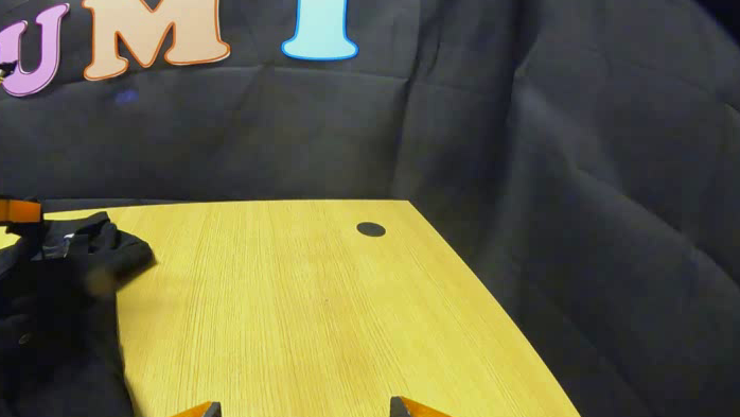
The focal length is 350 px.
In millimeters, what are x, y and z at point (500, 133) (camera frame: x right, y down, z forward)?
(344, -236, 859)

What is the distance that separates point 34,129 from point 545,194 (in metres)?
1.273

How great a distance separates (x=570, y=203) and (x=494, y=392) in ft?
1.861

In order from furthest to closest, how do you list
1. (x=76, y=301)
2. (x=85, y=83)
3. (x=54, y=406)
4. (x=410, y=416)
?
(x=85, y=83) > (x=76, y=301) > (x=54, y=406) > (x=410, y=416)

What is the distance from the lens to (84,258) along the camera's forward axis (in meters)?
0.376

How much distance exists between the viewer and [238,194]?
2.564 ft

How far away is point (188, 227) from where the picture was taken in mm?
562

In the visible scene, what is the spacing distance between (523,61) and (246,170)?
783 mm

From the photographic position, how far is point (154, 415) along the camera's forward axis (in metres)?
0.219

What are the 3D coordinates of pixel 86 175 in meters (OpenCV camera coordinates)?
(-0.682, -0.144, 0.663)

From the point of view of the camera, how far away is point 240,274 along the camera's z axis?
0.455 m

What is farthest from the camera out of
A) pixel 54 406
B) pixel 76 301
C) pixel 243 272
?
pixel 243 272

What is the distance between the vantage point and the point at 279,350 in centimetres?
33.5

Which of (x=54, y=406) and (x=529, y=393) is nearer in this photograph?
(x=54, y=406)

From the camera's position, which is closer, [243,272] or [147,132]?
[243,272]

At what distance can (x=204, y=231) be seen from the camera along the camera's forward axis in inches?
21.83

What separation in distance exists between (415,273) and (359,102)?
45.5 centimetres

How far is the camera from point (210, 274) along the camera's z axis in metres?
0.444

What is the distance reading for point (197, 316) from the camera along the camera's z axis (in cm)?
36.0

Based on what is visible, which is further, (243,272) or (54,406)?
(243,272)

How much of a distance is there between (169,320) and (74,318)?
12.9 centimetres

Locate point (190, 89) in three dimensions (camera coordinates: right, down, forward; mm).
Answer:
(-377, -330, 681)

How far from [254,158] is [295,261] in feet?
1.207
